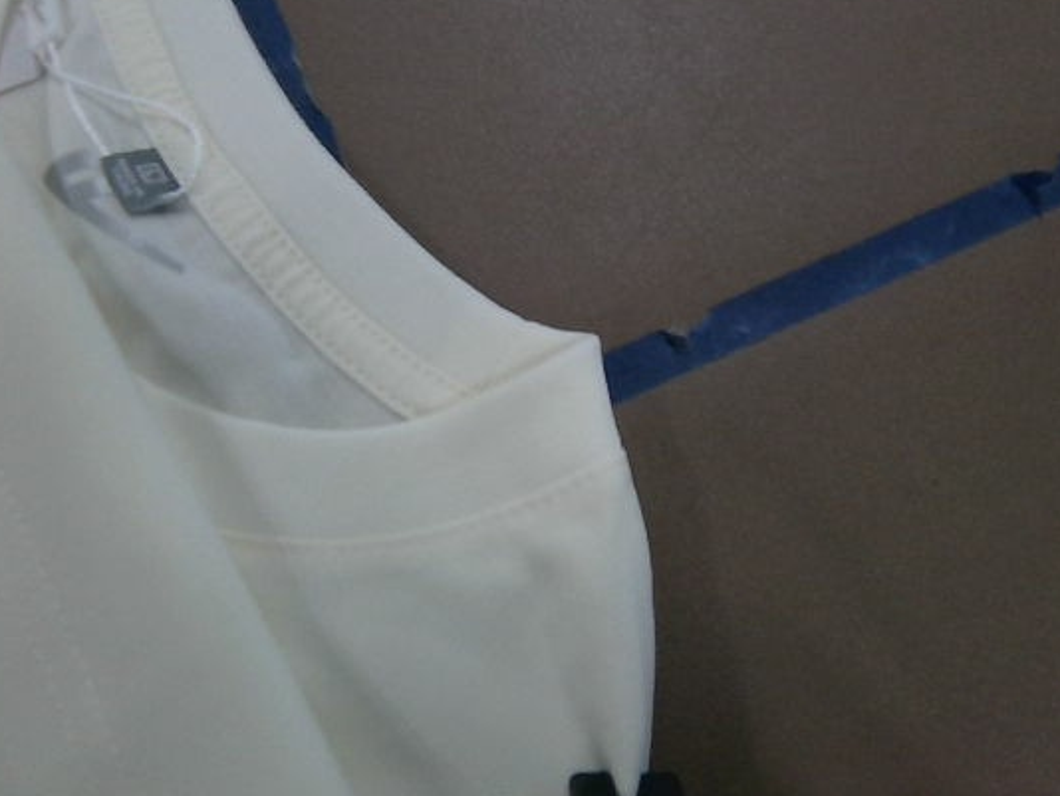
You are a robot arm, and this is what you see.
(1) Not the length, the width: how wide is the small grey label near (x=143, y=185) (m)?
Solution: 0.012 meters
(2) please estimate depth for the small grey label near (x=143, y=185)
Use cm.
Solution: 19.4 centimeters
